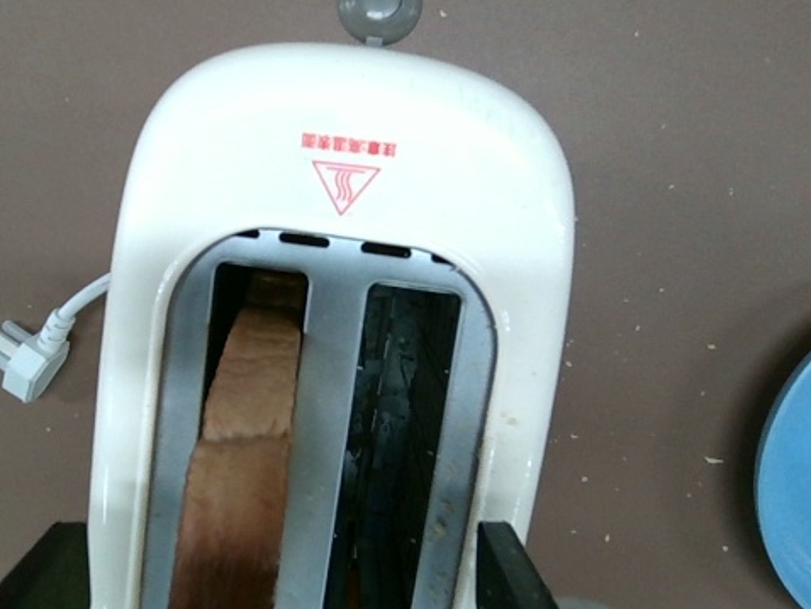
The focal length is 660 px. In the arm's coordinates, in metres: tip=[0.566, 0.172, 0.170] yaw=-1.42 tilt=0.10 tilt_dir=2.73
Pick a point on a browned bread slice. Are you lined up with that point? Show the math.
Browned bread slice: at (238, 525)
Going straight down, the gripper lands at: (284, 535)
Error right in the image: about -0.003 m
Error up in the image: about 0.027 m
Image right, in the arm's axes = (cos(yaw), sin(yaw)) = (cos(-1.42), sin(-1.42)) = (0.150, -0.989)
Image up, in the arm's axes = (-sin(yaw), cos(yaw)) = (0.989, 0.150)
Move = error right * image right + error up * image up = -0.003 * (0.150, -0.989) + 0.027 * (0.989, 0.150) = (0.026, 0.007) m
New position = tip + move = (0.566, 0.172) + (0.026, 0.007) = (0.592, 0.179) m
Distance to move = sqrt(0.026^2 + 0.007^2) = 0.027 m
Lined up (within 0.02 m)? 0.027 >= 0.02, so no
